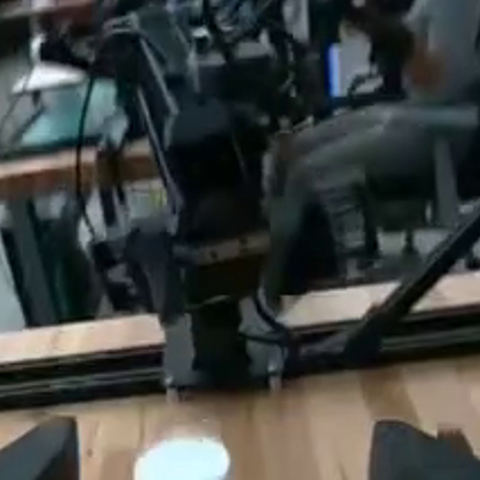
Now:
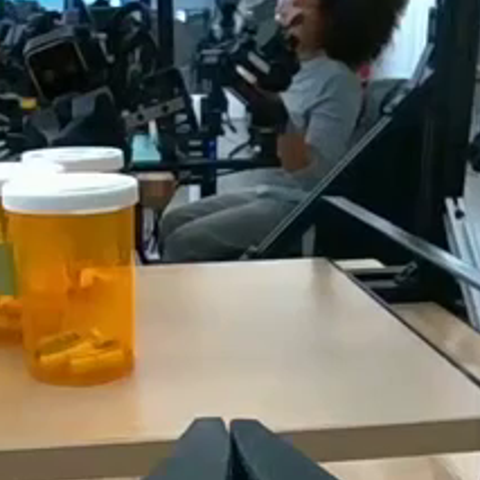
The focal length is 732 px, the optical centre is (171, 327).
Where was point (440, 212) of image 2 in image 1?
out of view
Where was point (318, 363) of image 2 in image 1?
out of view
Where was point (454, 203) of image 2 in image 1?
out of view
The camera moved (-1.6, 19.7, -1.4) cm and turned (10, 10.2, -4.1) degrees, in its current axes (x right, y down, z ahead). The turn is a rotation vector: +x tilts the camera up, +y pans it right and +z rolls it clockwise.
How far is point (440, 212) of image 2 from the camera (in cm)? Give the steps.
Match in image 1: out of view, so can't triangulate
Depth by eye ≈ 74.6 cm
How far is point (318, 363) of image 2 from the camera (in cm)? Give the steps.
Match in image 1: out of view, so can't triangulate
Depth by eye ≈ 26.5 cm
